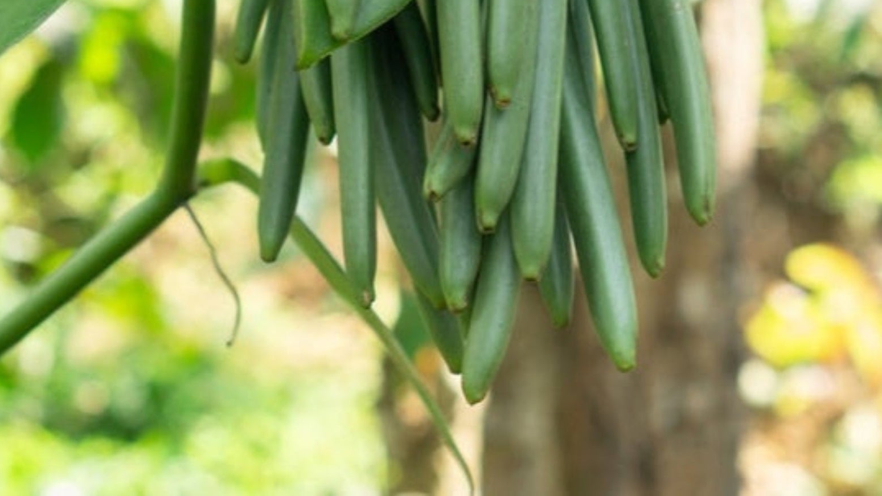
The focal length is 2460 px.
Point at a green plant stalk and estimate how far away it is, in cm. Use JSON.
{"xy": [165, 189], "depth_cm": 79.4}
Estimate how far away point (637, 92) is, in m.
0.659
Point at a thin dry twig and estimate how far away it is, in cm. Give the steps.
Position in the image: (220, 274)
Edge pixels: (189, 204), (235, 342)
Size in pixels = sqrt((235 - 189)^2 + (342 - 204)^2) = 145 px
True size: about 4.8 cm
Depth = focal length * true size / size in pixels = 2460 * 4.8 / 145 = 81.4 cm
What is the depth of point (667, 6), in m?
0.661
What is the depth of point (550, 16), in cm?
63.7
